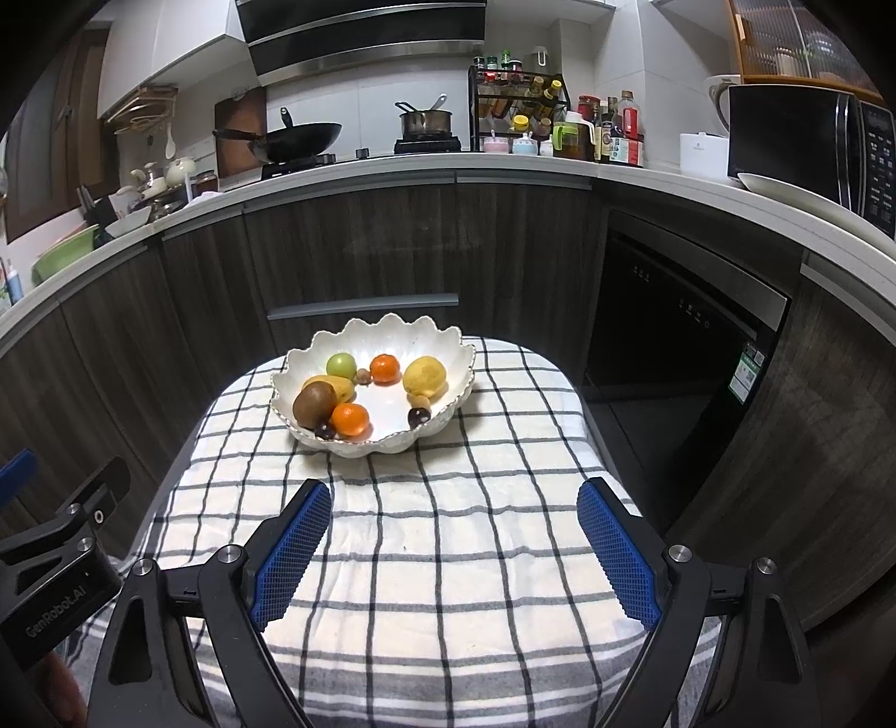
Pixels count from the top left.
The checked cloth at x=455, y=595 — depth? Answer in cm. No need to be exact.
27 centimetres.

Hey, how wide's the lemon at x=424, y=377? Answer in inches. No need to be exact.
2 inches wide.

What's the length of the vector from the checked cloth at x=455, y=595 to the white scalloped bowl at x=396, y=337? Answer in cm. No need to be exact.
Estimated: 41 centimetres.

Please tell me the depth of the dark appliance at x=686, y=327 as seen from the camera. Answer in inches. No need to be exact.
Somewhere near 20 inches.

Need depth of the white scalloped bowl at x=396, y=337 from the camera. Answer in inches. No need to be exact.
I'd estimate 22 inches.

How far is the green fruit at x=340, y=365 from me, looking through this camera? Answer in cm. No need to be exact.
49 centimetres, roughly.

